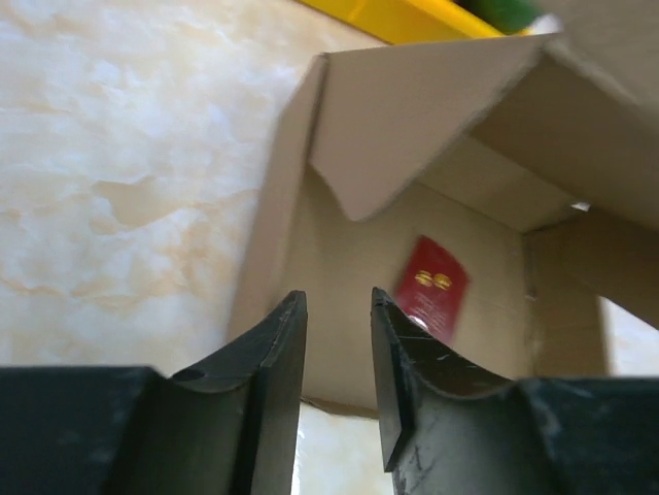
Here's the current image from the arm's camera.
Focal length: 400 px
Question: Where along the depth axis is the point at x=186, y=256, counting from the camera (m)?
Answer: 0.219

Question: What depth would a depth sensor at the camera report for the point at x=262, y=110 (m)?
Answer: 0.276

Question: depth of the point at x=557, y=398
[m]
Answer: 0.032

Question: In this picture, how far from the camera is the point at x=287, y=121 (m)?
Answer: 0.247

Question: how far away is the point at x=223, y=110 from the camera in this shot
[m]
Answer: 0.260

